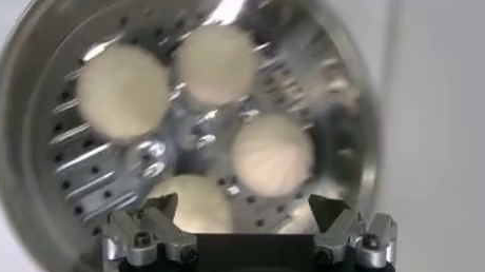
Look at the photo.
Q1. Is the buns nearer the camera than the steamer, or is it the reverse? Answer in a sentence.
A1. Between the buns and the steamer, the one closer to the camera is the steamer.

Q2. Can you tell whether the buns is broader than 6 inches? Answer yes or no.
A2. no

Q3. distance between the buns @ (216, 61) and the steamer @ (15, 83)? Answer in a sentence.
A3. The real-world distance between the buns and the steamer is approximately 6.0 inches.

